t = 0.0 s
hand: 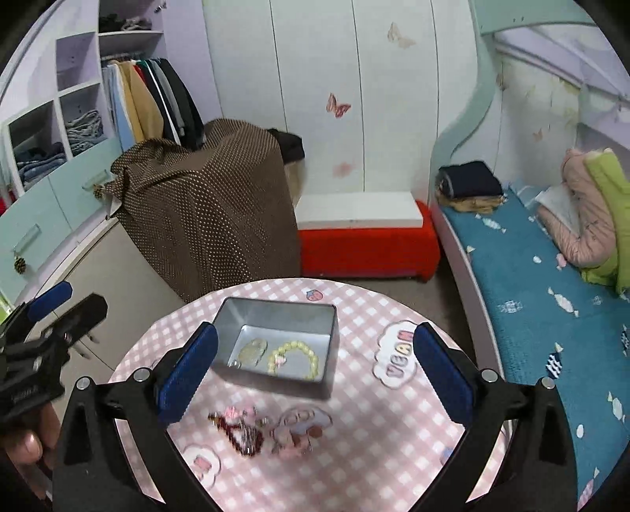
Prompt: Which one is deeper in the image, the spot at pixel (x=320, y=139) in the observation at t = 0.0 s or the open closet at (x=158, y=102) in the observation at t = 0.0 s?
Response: the spot at pixel (x=320, y=139) in the observation at t = 0.0 s

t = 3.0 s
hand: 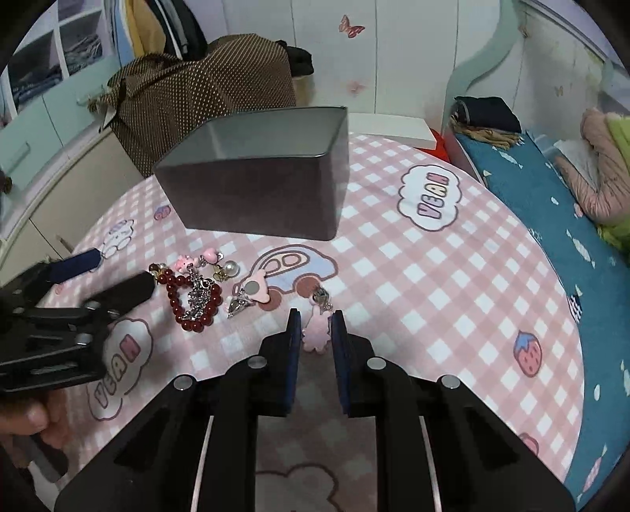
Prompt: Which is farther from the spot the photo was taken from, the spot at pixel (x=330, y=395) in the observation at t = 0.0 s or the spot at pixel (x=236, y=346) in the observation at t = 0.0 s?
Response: the spot at pixel (x=236, y=346) in the observation at t = 0.0 s

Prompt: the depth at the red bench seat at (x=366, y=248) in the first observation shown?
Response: 113.8 cm

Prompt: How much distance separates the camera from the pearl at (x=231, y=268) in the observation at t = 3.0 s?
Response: 15.9 cm

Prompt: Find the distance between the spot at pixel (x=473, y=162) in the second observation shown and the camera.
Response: 74.0 cm

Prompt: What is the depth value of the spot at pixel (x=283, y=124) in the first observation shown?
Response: 113.0 cm

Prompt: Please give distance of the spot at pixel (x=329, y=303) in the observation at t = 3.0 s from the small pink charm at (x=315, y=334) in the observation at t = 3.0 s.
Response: 2.2 cm

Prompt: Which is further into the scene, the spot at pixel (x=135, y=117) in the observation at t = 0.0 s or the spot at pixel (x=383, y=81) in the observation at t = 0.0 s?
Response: the spot at pixel (x=383, y=81) in the observation at t = 0.0 s

